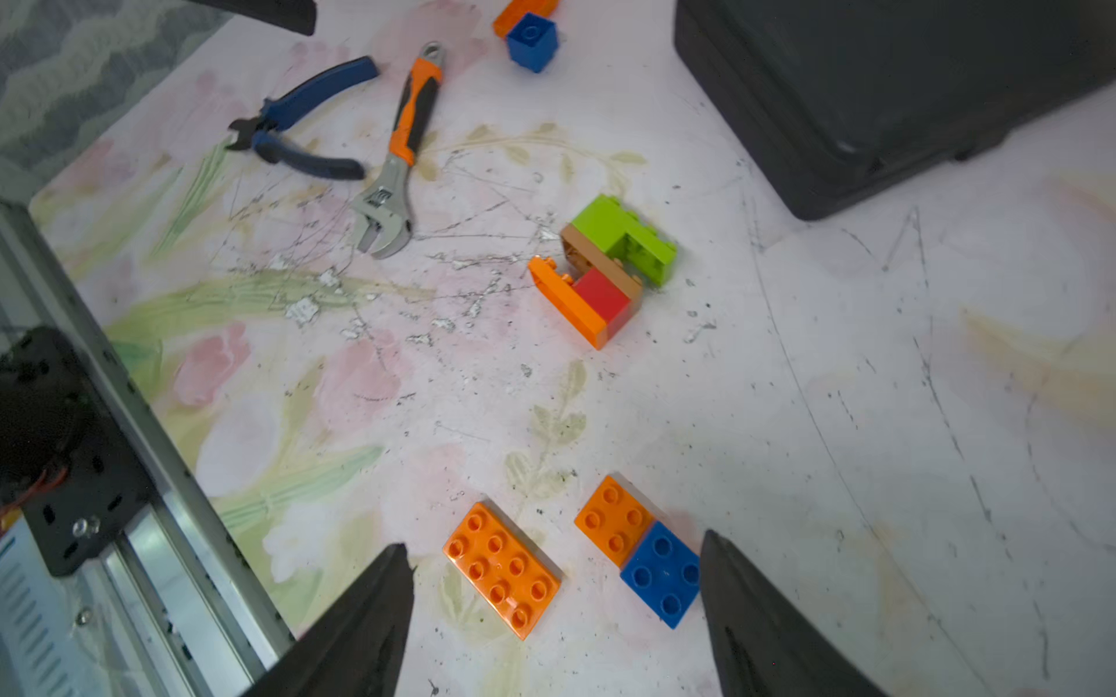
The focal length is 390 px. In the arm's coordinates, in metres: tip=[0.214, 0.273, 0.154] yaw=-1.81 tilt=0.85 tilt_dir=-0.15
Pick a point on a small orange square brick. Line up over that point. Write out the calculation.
Small orange square brick: pixel (609, 523)
Spot straight below the gripper: (577, 534)
Error right in the image ≈ 0.017 m
Error up in the image ≈ 0.005 m
Image right, in the arm's axes = (cos(yaw), sin(yaw)) = (cos(-1.81), sin(-1.81)) = (-0.237, -0.972)
Image up, in the arm's axes = (-sin(yaw), cos(yaw)) = (0.972, -0.237)
Move = error right * image right + error up * image up = 0.017 * (-0.237, -0.972) + 0.005 * (0.972, -0.237) = (0.001, -0.018) m
Target = tip + move = (0.214, 0.273) + (0.001, -0.018) = (0.215, 0.255) m
Length of the move = sqrt(0.001^2 + (-0.018)^2) = 0.018 m
Lined up before moving (within 0.02 m)? 0.018 < 0.02, so yes
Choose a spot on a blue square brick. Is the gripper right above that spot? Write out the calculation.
Blue square brick: pixel (661, 574)
Spot straight below the gripper: (577, 534)
Error right in the image ≈ 0.041 m
Error up in the image ≈ -0.015 m
Image right, in the arm's axes = (cos(yaw), sin(yaw)) = (cos(-1.81), sin(-1.81)) = (-0.237, -0.972)
Image up, in the arm's axes = (-sin(yaw), cos(yaw)) = (0.972, -0.237)
Move = error right * image right + error up * image up = 0.041 * (-0.237, -0.972) + (-0.015) * (0.972, -0.237) = (-0.024, -0.036) m
Target = tip + move = (0.214, 0.273) + (-0.024, -0.036) = (0.190, 0.237) m
Length of the move = sqrt((-0.024)^2 + (-0.036)^2) = 0.043 m
Lined up (within 0.02 m)? 0.043 >= 0.02, so no
